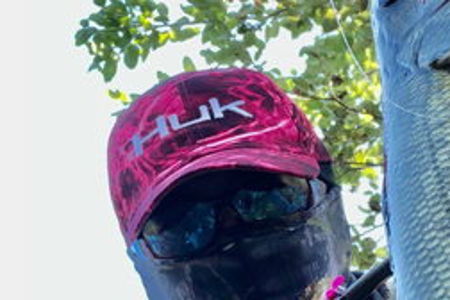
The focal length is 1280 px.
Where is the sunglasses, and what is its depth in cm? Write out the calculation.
Position in the image: (215, 220)
Edge pixels: (133, 245), (324, 184)
Apparent size = √((324 - 133)² + (245 - 184)²) = 201 px
Real size ≈ 13.9 cm
Depth = focal length · real size / apparent size = 1280 · 13.9 / 201 = 88.5 cm
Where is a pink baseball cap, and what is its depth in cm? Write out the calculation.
Position in the image: (204, 138)
Edge pixels: (109, 165), (300, 111)
Apparent size = √((300 - 109)² + (165 - 111)²) = 198 px
Real size ≈ 14.6 cm
Depth = focal length · real size / apparent size = 1280 · 14.6 / 198 = 94.4 cm
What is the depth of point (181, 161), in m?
0.911
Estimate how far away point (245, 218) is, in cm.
87.8
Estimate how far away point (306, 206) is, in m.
0.895
